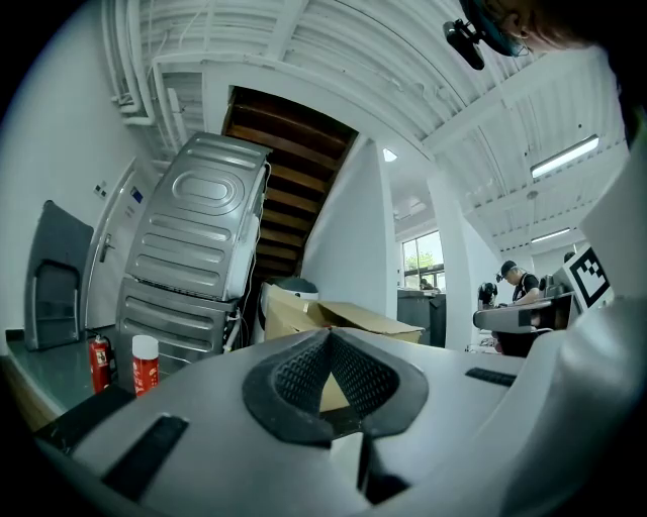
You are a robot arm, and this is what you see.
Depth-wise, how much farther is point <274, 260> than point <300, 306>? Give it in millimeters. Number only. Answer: 1400
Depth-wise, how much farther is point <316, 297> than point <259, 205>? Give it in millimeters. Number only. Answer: 536
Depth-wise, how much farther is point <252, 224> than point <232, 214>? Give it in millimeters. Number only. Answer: 162
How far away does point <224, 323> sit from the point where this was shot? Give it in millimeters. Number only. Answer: 510
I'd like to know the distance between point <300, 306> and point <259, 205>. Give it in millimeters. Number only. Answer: 662
